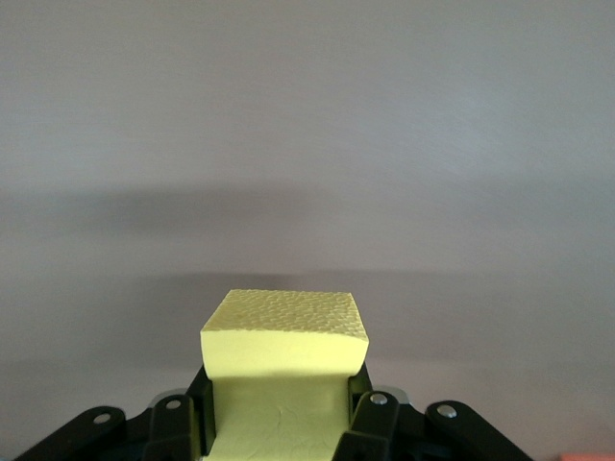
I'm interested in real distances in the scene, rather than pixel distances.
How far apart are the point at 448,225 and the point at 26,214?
0.903ft

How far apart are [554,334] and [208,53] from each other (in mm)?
301

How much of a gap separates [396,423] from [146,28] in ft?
0.80

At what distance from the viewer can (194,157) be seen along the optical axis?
0.771 ft

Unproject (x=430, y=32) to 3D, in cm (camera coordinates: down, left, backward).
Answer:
(-12.3, -7.4, -22.7)

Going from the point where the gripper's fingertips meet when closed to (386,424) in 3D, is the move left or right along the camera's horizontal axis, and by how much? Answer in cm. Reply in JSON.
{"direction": "right", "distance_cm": 3.2}

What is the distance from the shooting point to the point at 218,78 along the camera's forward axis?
8.96 inches

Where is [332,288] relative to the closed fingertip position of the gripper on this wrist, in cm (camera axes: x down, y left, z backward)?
(-2.1, -2.6, -8.8)

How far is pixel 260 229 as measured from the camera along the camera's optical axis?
244 mm

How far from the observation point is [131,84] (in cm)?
22.7

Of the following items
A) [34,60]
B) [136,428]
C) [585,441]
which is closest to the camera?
[136,428]

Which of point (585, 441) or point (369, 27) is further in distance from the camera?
point (585, 441)

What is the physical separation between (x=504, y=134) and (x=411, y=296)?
0.12 meters

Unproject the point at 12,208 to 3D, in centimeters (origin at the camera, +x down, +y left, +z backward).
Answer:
(-1.5, 19.1, -23.7)

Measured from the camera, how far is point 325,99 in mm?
231

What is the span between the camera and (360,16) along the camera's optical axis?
0.735 ft

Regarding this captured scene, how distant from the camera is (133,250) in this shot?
0.799 ft

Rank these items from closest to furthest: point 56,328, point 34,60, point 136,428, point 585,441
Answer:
point 136,428
point 34,60
point 56,328
point 585,441

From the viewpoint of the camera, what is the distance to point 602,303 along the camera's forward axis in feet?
0.85

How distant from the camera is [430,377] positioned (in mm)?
265

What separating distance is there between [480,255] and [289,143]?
0.487ft

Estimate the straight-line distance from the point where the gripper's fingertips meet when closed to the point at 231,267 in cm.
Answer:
10.0

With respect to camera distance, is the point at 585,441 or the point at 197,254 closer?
the point at 197,254

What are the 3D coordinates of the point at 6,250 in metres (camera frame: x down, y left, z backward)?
(0.012, 0.199, -0.241)

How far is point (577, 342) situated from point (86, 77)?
37.3 centimetres

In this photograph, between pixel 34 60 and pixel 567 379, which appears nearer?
pixel 34 60

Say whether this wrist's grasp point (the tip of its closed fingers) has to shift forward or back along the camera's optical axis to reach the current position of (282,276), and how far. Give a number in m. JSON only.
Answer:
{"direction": "forward", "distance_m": 0.086}
